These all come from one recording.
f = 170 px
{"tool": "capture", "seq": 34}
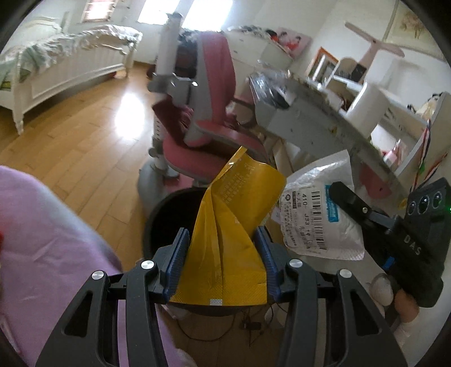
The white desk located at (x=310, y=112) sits 262 millimetres from the camera.
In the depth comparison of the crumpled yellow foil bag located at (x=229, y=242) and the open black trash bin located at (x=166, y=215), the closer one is the crumpled yellow foil bag.
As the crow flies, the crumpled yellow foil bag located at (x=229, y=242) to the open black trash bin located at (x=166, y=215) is 298 millimetres.
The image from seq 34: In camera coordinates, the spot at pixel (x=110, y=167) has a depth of 877 millimetres.
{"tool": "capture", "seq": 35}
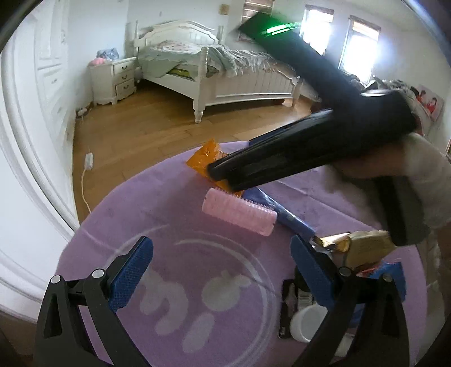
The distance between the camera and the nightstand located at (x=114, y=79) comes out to 1603 millimetres.
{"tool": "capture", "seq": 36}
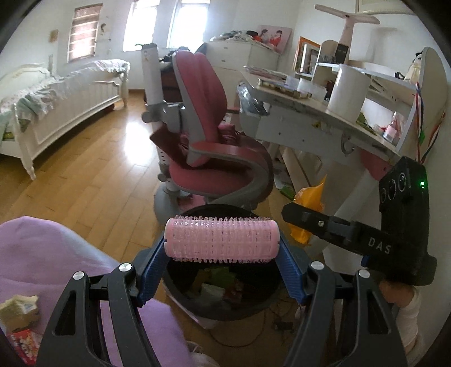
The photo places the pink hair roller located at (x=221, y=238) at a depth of 100 millimetres.
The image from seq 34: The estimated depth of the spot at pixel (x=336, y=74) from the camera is 643 millimetres.
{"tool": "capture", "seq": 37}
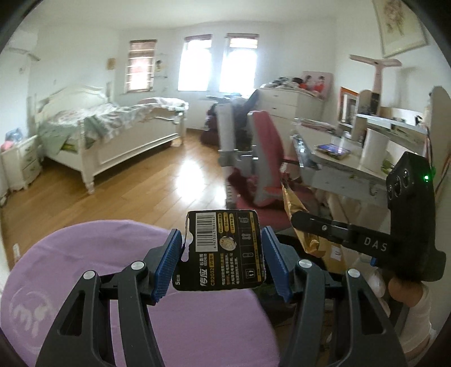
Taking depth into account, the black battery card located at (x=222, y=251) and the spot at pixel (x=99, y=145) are 1737 millimetres apart.
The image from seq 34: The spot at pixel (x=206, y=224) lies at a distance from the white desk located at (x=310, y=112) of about 280 millimetres.
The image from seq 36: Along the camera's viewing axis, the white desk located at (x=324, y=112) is 231 millimetres out.
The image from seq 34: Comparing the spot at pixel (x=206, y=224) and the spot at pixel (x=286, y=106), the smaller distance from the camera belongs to the spot at pixel (x=206, y=224).
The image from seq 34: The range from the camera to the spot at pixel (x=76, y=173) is 728 millimetres.
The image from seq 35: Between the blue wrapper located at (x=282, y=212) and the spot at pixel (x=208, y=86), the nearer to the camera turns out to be the blue wrapper located at (x=282, y=212).
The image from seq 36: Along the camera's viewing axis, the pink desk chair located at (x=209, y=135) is 473 millimetres out.
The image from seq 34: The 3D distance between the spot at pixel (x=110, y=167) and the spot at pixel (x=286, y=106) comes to 969 millimetres.
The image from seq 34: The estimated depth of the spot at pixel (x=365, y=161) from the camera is 292 millimetres.
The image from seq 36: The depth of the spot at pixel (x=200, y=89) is 413 millimetres.
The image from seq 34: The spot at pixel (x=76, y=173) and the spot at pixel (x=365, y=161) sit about 1234 millimetres from each other.
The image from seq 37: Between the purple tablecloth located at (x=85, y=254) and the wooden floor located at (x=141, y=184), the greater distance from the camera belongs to the wooden floor.
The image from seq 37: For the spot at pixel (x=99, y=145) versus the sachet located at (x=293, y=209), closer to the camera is the sachet located at (x=293, y=209).
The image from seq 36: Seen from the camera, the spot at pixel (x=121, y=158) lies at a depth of 1250 millimetres.
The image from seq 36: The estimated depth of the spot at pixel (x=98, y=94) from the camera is 1504 millimetres.
